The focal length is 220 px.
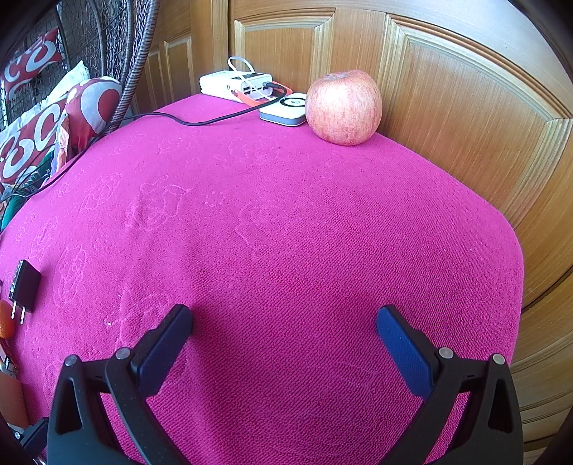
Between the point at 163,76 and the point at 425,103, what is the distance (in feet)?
2.62

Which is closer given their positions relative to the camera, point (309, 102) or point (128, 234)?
point (128, 234)

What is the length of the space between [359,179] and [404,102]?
0.14 metres

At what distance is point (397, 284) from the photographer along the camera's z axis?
12.1cm

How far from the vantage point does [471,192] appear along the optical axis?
17.9 cm

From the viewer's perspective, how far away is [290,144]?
211 mm

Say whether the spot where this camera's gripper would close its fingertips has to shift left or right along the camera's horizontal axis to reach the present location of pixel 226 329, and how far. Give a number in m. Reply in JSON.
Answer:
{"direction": "left", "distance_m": 0.032}

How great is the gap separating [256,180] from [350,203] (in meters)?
0.08

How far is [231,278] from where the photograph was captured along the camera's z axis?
12.5 centimetres

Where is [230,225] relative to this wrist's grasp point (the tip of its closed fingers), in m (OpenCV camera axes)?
(-0.038, -0.048, 0.018)

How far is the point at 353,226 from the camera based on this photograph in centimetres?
14.7

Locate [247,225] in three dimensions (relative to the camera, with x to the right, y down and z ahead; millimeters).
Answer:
(-25, -11, 148)

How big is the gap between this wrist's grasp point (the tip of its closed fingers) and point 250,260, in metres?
0.03

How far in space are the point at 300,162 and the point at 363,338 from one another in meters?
0.15

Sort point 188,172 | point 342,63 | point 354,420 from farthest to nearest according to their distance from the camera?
point 342,63 > point 188,172 > point 354,420

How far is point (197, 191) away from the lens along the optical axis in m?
0.17

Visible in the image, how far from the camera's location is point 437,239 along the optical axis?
14.1 cm

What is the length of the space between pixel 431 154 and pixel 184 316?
0.29m

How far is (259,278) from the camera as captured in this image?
12.5 cm

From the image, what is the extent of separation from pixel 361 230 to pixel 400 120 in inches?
7.23

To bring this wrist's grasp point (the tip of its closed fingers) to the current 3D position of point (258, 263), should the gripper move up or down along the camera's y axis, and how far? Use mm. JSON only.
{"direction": "up", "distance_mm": 23}

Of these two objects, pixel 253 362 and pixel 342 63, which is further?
pixel 342 63

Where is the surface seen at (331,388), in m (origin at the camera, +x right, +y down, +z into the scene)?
(0.023, 0.072, 0.088)

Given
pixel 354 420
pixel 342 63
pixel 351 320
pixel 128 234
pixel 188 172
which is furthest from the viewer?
pixel 342 63

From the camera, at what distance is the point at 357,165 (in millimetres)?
191

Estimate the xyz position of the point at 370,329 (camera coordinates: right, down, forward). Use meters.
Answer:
(0.046, 0.048, 0.106)

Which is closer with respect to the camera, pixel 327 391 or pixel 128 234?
pixel 327 391
